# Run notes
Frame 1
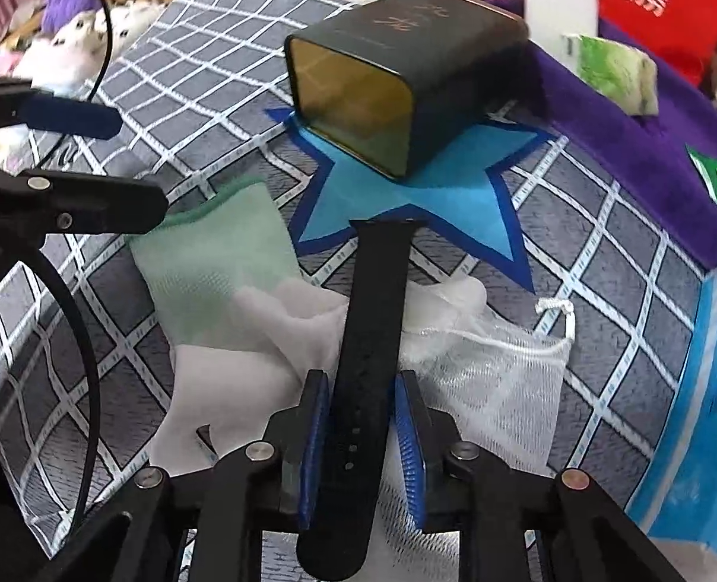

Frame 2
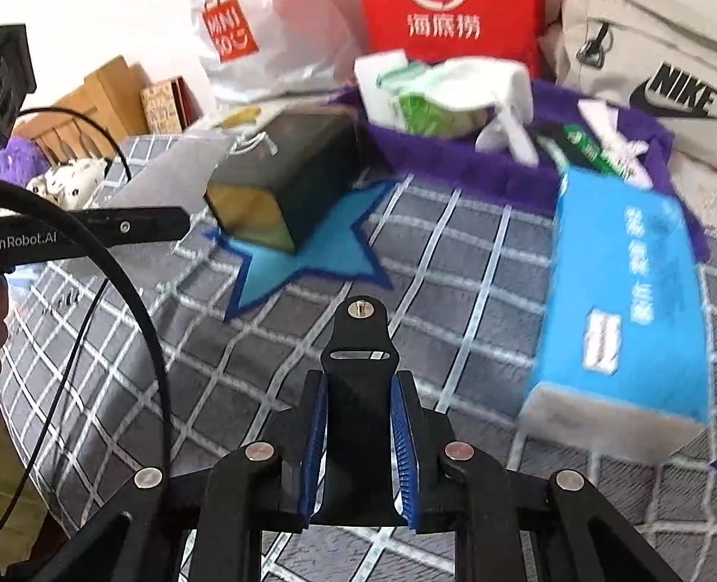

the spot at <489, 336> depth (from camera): 19.7 cm
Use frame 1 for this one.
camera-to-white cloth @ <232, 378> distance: 11.7 cm
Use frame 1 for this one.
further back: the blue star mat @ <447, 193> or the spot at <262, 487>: The blue star mat @ <447, 193>
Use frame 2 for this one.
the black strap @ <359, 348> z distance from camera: 12.7 cm
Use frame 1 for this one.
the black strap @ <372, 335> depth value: 12.7 cm
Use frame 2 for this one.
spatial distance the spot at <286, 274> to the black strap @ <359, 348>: 13.9 cm
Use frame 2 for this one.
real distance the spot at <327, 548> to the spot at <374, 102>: 34.8 cm
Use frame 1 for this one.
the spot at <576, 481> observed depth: 6.2 cm
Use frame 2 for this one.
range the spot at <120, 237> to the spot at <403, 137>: 22.1 cm
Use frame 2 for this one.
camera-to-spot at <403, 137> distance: 27.6 cm
